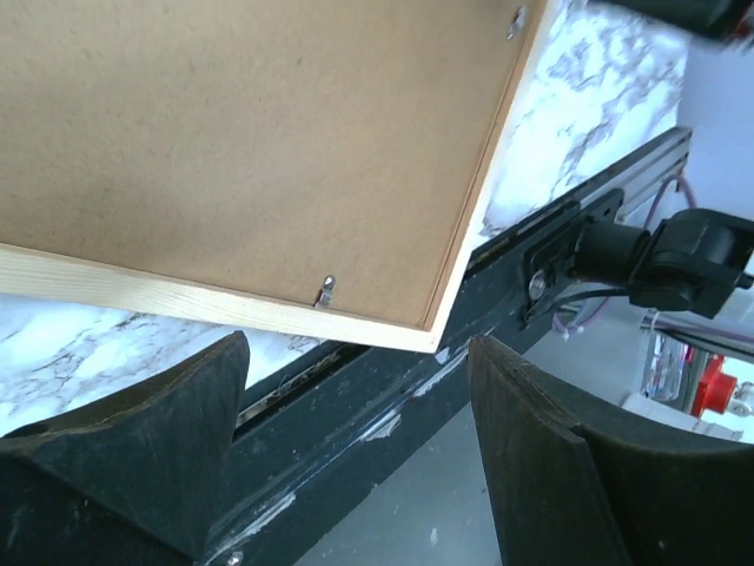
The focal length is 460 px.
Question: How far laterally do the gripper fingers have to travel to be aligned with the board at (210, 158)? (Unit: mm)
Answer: 67 mm to the left

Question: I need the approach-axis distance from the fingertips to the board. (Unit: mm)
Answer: 90 mm

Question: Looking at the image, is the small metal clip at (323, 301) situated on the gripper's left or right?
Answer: Left

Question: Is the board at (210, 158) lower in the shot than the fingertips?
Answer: No

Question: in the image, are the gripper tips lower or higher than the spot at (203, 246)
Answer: Lower

